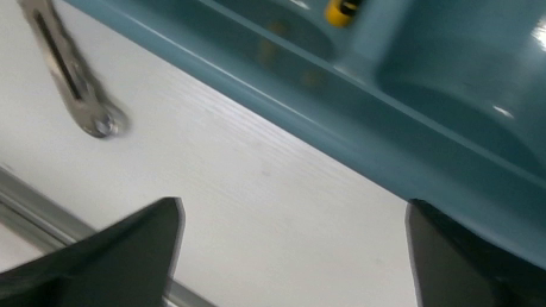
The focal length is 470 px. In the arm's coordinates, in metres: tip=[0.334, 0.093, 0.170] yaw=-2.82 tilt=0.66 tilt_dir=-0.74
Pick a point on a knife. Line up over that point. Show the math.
Knife: at (68, 69)
Where the gripper would land: (349, 152)
Offset right in the picture ≈ -0.253 m
Offset up in the picture ≈ 0.014 m
Picture right, in the arm's axes = (cos(yaw), sin(yaw)) = (cos(-2.82), sin(-2.82)) = (-0.949, -0.316)
Picture up, in the arm's axes = (-sin(yaw), cos(yaw)) = (0.316, -0.949)
Move = offset right · picture right + offset up · picture up = -0.253 · (-0.949, -0.316) + 0.014 · (0.316, -0.949) = (0.245, 0.067) m
New position = tip + move = (0.334, 0.093) + (0.245, 0.067) = (0.579, 0.160) m
Distance to move = √(0.245² + 0.067²) = 0.254 m
Already lined up (within 0.02 m)? 0.254 ≥ 0.02, so no
